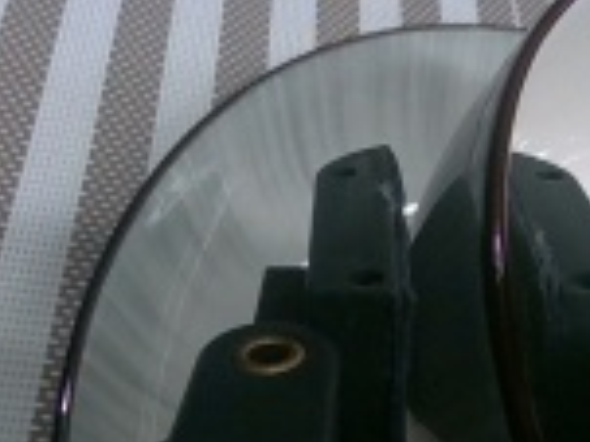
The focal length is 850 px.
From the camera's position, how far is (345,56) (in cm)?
16.1

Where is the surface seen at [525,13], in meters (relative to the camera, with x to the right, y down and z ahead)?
(0.065, -0.058, 0.231)

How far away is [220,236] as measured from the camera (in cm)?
13.1

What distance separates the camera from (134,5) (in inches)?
7.60

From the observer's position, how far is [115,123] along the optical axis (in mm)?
175

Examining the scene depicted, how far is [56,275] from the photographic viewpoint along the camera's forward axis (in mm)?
154

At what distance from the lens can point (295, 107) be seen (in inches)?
5.93

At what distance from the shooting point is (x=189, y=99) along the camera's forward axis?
18.3cm

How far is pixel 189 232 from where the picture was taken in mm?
129

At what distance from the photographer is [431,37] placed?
17.0cm
